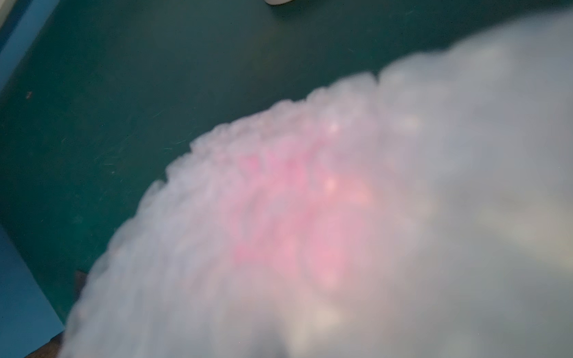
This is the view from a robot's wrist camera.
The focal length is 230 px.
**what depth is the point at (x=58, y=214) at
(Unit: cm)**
The range from the camera to the point at (x=58, y=214) is 36.9 centimeters.

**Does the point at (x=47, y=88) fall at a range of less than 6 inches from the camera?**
nope

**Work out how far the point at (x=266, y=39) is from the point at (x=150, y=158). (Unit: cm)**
The actual distance between the point at (x=266, y=39) and the point at (x=150, y=158) is close to 21.8 centimeters.

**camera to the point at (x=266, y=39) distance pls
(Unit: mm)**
In this image, the depth of the point at (x=266, y=39) is roughly 264 millimeters.

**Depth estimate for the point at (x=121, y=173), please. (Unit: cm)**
The camera sees the point at (x=121, y=173) at a depth of 32.9 centimeters.

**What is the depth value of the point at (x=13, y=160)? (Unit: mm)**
The depth of the point at (x=13, y=160) is 371 millimeters.

